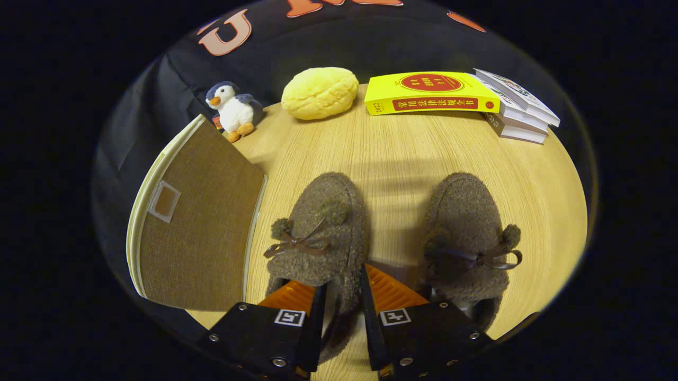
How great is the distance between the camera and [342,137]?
0.948 feet

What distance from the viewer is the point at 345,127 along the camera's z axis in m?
0.302

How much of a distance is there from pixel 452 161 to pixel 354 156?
148 millimetres

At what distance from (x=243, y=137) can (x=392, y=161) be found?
0.432 metres

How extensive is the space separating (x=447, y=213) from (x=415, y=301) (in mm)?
82

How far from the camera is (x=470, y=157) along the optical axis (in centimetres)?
20.2

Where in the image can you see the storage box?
(195, 227)

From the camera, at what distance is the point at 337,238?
0.434 feet

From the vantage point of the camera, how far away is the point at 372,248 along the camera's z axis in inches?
7.44

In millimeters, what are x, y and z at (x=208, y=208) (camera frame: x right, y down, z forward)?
(-161, 14, 160)

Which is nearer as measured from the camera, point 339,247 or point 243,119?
point 339,247

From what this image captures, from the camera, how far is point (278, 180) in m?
0.284

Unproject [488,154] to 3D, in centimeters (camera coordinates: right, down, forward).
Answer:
(22.2, -7.6, 19.3)

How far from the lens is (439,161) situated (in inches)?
8.48

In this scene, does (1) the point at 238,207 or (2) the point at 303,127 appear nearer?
(1) the point at 238,207

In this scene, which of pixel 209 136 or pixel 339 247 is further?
pixel 209 136

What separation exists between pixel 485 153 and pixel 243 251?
39.8 cm

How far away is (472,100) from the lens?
7.69 inches
